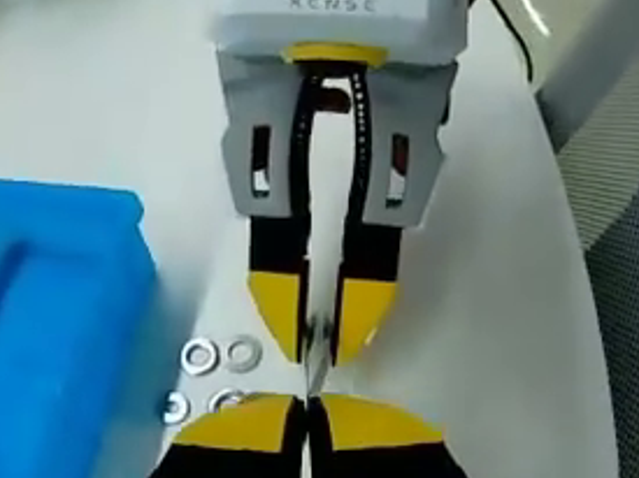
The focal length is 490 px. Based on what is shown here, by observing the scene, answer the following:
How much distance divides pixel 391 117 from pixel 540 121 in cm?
20.9

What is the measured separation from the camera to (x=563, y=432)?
192mm

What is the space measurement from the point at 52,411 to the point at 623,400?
29.8 cm

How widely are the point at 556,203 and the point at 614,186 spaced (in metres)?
0.081

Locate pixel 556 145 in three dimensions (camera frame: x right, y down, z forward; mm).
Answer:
(184, -68, 343)

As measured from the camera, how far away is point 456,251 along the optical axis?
0.257m

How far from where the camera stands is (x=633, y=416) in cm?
23.3

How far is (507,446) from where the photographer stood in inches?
7.53

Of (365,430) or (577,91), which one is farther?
(577,91)

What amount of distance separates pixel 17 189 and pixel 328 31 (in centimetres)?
20.7

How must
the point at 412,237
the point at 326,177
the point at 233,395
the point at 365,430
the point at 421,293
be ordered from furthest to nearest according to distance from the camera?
the point at 326,177 → the point at 412,237 → the point at 421,293 → the point at 233,395 → the point at 365,430

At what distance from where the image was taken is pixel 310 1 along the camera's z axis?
0.313 ft

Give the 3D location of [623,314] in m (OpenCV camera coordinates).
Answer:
(0.197, 0.055, 0.273)

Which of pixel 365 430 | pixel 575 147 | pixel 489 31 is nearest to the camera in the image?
pixel 365 430

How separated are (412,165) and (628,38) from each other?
228 millimetres

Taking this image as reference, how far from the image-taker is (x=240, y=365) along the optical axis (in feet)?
0.724

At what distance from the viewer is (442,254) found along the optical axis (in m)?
0.257

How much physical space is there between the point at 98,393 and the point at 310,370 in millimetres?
95

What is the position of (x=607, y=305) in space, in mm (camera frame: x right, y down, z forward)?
(197, 51, 295)

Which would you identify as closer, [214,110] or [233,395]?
[233,395]

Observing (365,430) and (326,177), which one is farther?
(326,177)

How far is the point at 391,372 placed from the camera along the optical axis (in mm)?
217

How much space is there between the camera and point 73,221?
232 millimetres
